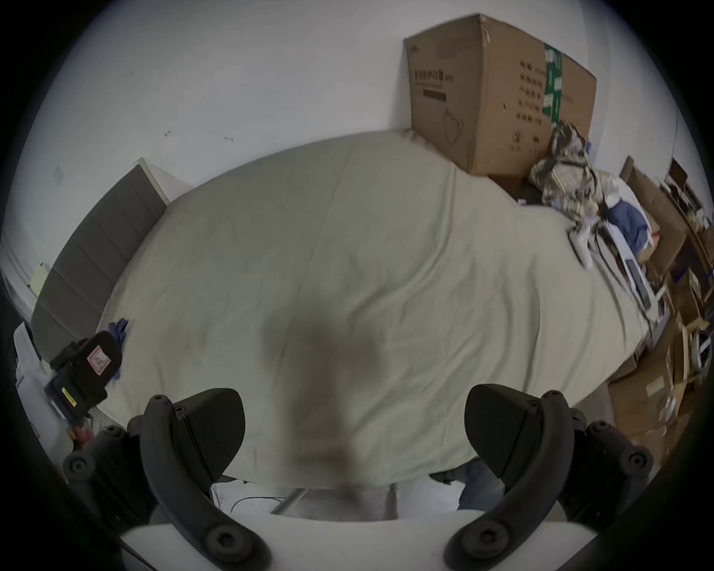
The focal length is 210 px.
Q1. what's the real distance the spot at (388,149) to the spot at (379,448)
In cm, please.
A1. 74.2

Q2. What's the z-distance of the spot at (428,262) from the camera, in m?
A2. 0.319

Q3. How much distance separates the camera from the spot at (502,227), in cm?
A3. 34.1

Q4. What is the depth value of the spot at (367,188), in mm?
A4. 462

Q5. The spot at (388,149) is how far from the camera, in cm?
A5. 58.8

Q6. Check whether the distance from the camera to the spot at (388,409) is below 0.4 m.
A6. Yes.

